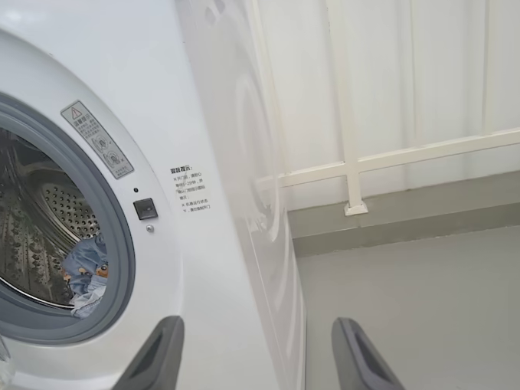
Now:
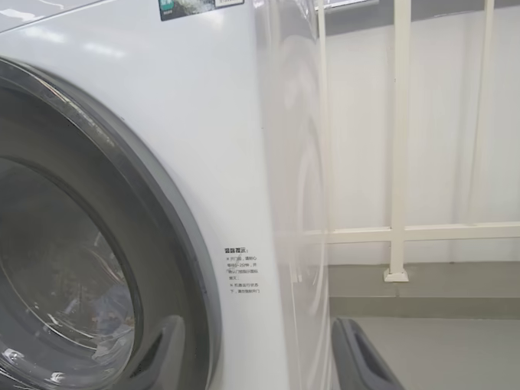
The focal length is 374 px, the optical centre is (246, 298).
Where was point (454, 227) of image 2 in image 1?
[405, 152]
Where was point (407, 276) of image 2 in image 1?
[366, 208]
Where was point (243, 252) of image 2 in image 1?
[188, 170]
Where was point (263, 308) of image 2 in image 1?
[216, 223]
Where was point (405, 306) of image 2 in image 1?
[368, 236]
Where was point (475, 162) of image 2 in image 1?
[417, 84]
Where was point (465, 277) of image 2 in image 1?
[421, 200]
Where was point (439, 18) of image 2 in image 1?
out of view
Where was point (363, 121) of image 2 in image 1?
[303, 56]
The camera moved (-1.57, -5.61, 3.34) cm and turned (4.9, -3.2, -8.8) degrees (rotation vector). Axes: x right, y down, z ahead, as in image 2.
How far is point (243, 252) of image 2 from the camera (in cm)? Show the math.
In image 1: (188, 170)
Lens distortion: small
With the camera's turn undone = (188, 170) rotated by (-4.9, 3.2, 8.8) degrees = (228, 200)
Parallax in y = 200 - 252 = -52 px
Pixels from centre = 200 - 298 = -98 px
Depth = (focal length × move down - pixels from centre × move ahead) / parallax = (374 × (-5.61) - (-98) × 3.34) / (-52) = (-2098.14 - (-327.32)) / (-52) = -1770.82 / (-52) = 34.1 cm
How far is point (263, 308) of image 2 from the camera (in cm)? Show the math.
In image 1: (216, 223)
Lens distortion: small
With the camera's turn undone = (216, 223) rotated by (-4.9, 3.2, 8.8) degrees = (246, 254)
Parallax in y = 254 - 308 = -54 px
Pixels from centre = 254 - 298 = -44 px
Depth = (focal length × move down - pixels from centre × move ahead) / parallax = (374 × (-5.61) - (-44) × 3.34) / (-54) = (-2098.14 - (-146.96)) / (-54) = -1951.18 / (-54) = 36.1 cm
